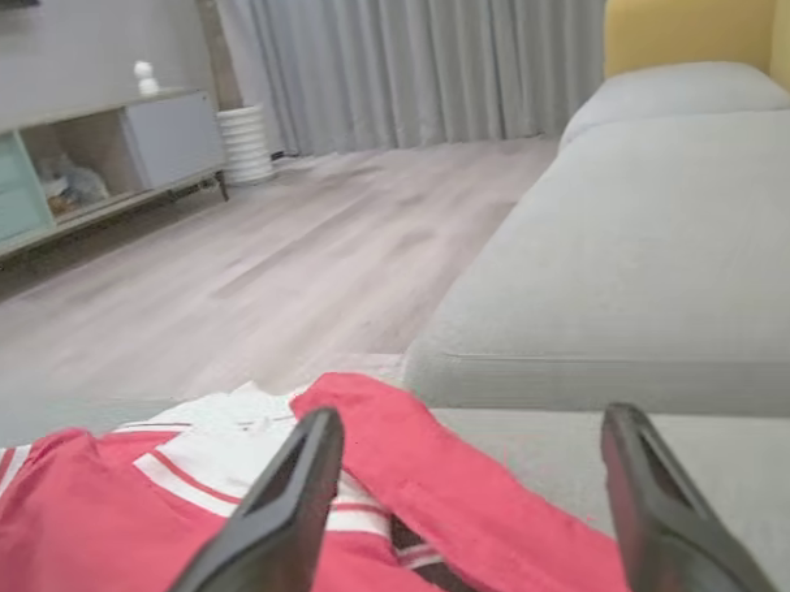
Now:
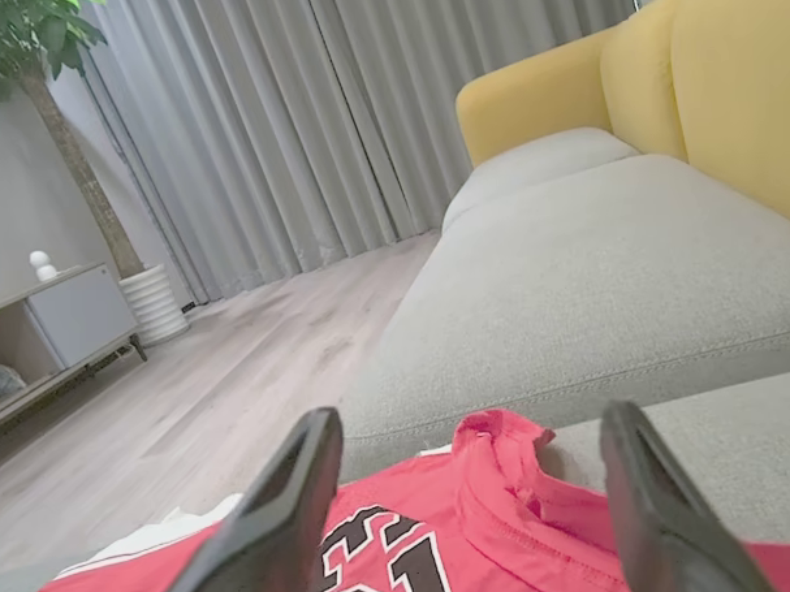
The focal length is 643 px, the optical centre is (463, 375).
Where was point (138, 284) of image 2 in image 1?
[234, 119]
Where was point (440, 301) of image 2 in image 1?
[564, 223]
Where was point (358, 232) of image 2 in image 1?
[464, 118]
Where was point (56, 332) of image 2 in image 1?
[146, 150]
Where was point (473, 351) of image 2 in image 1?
[598, 293]
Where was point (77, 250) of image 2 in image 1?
[181, 70]
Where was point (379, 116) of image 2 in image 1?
out of view
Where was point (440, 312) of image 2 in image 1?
[564, 237]
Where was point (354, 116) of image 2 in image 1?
out of view
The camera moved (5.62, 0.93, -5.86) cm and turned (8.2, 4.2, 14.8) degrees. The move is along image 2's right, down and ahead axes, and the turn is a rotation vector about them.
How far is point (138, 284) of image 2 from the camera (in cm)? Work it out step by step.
Same point in image 1: (234, 119)
Lens distortion: small
Without the rotation = (234, 119) rotated by (-8.2, -4.2, -14.8) degrees = (143, 284)
Shift in x = 143 − 138 = 5 px, too small to triangulate
Depth by eye ≈ 306.9 cm
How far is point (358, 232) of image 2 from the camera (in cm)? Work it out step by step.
Same point in image 1: (464, 118)
Lens distortion: small
Without the rotation = (464, 118) rotated by (-8.2, -4.2, -14.8) degrees = (366, 231)
Shift in x = 366 − 358 = 8 px, too small to triangulate
Depth by eye ≈ 366.5 cm
